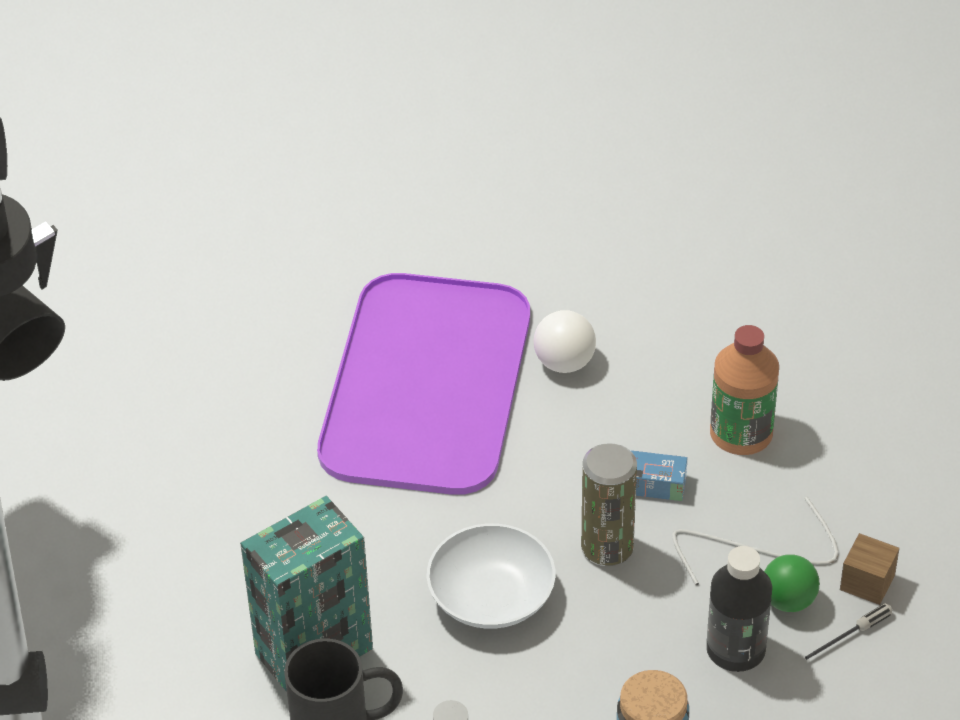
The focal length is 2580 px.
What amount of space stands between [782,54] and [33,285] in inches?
37.15

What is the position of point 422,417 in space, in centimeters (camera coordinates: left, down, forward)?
(6.1, 6.1, 272.1)

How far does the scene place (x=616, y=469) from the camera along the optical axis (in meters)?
2.49

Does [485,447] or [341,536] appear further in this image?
[485,447]

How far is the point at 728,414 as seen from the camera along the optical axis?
8.670 ft

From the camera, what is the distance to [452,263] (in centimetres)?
288.3

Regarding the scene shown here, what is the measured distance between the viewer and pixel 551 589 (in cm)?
252.2

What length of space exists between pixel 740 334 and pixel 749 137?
48.4 cm

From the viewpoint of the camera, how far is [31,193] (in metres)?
2.97

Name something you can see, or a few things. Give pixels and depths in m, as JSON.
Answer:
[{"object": "ball", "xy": [564, 341], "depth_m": 2.717}, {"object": "bottle", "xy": [739, 612], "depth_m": 2.423}]

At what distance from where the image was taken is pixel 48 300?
2855mm

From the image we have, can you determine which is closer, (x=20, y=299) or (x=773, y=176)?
(x=20, y=299)

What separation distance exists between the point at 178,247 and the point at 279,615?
0.65m

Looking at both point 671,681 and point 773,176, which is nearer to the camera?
point 671,681

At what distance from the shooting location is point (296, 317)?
2830 mm

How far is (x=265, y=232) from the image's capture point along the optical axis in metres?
2.92

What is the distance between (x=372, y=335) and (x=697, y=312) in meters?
0.36

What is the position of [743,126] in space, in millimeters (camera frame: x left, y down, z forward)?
(-310, -275, 3031)
